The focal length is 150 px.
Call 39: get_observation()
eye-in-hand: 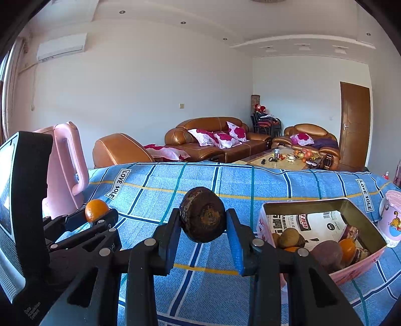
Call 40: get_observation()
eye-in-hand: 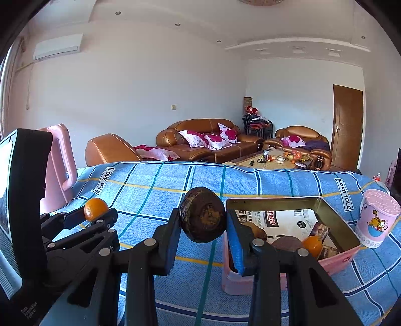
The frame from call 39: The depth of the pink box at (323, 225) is 203 millimetres.
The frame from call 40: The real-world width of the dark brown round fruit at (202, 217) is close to 33 millimetres.
